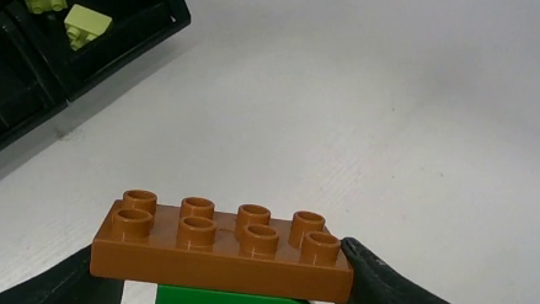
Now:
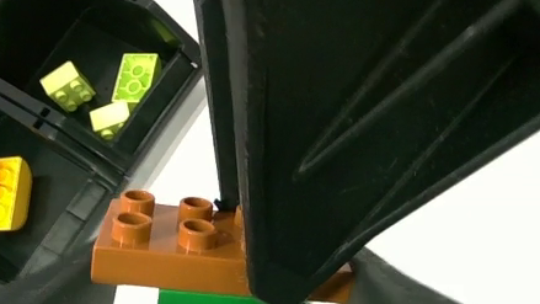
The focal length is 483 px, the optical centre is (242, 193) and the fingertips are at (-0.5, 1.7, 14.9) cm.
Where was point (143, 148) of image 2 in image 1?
[94, 78]
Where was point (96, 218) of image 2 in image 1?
[19, 130]
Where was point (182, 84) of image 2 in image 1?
[154, 33]
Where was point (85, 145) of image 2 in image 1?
[38, 52]
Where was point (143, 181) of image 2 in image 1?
[80, 111]
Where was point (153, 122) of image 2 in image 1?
[112, 58]
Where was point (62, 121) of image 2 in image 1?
[22, 17]
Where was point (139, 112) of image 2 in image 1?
[102, 43]
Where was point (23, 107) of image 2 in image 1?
out of view
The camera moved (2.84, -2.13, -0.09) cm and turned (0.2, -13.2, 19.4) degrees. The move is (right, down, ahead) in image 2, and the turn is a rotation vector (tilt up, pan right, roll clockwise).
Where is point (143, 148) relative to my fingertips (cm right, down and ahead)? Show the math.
Match in image 1: (94, 78)
Lens distortion: small
Without the rotation = (94, 78) rotated by (-0.2, 13.2, -19.4) degrees = (180, 120)
Parallax in x = 180 − 143 = 37 px
Pixels from centre = 180 − 242 = -62 px
Depth = (focal length × move right − pixels from centre × move ahead) ÷ parallax = (483 × 2.84 − (-62) × (-0.09)) ÷ 37 = (1371.72 − 5.58) ÷ 37 = 1366.14 ÷ 37 = 36.9 cm
Right of the camera = (x − centre x) × depth ÷ focal length = (143 − 242) × 36.9 ÷ 483 = -7.6 cm
Down from the camera = (y − centre y) × depth ÷ focal length = (148 − 193) × 36.9 ÷ 483 = -3.4 cm
From the fingertips = (right, down, depth) − fingertips = (-7.6, -3.4, 36.9) − (-0.5, 1.7, 14.9) = (-7.1, -5.1, 22.0) cm
Would closing now pinch that exact spot? no
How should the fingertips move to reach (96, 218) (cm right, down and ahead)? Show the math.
Match in image 1: (19, 130)
Lens distortion: small
Without the rotation = (19, 130) rotated by (-0.2, 13.2, -19.4) degrees = (134, 190)
Parallax in x = 134 − 96 = 38 px
Pixels from centre = 134 − 242 = -108 px
Depth = (focal length × move right − pixels from centre × move ahead) ÷ parallax = (483 × 2.84 − (-108) × (-0.09)) ÷ 38 = (1371.72 − 9.72) ÷ 38 = 1362 ÷ 38 = 35.8 cm
Right of the camera = (x − centre x) × depth ÷ focal length = (96 − 242) × 35.8 ÷ 483 = -10.8 cm
Down from the camera = (y − centre y) × depth ÷ focal length = (218 − 193) × 35.8 ÷ 483 = 1.9 cm
From the fingertips = (right, down, depth) − fingertips = (-10.8, 1.9, 35.8) − (-0.5, 1.7, 14.9) = (-10.3, 0.2, 20.9) cm
Would closing now pinch that exact spot? no
